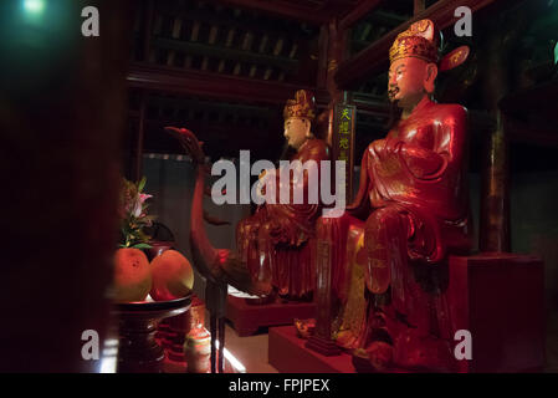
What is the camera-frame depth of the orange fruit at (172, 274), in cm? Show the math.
Edges: (171, 249), (171, 299)
Real size across the line of sight ~ 19.9 cm
Size in the image = 299 - 249 = 50 px
Focal length ~ 400 px
Depth = focal length * real size / size in the image = 400 * 19.9 / 50 = 159.2 cm
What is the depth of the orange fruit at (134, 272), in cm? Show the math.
Edges: (131, 247), (131, 302)
Real size across the line of sight ~ 20.1 cm
Size in the image = 302 - 247 = 55 px
Depth = focal length * real size / size in the image = 400 * 20.1 / 55 = 146.2 cm
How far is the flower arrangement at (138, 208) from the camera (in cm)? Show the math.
Edges: (142, 177), (138, 248)
Real size across the line of sight ~ 34.2 cm
Size in the image = sqrt((142 - 138)**2 + (248 - 177)**2) = 71 px
Depth = focal length * real size / size in the image = 400 * 34.2 / 71 = 192.7 cm
